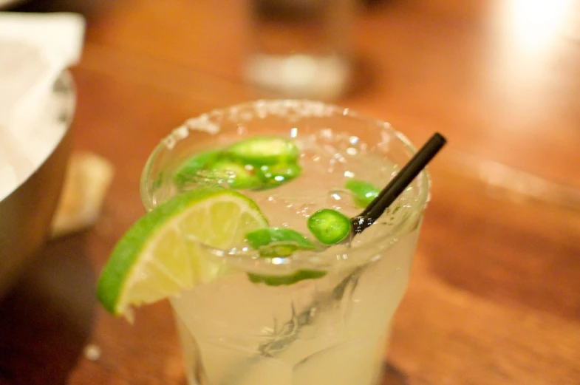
What is the longest measurement of the lime slice at pixel (x=175, y=247), in m? Just the number.
Answer: 0.049
I need the width of the black straw. [m] Just the number.
Answer: 0.005
Estimate depth: the black straw. [m] Just the number.
Answer: 0.253
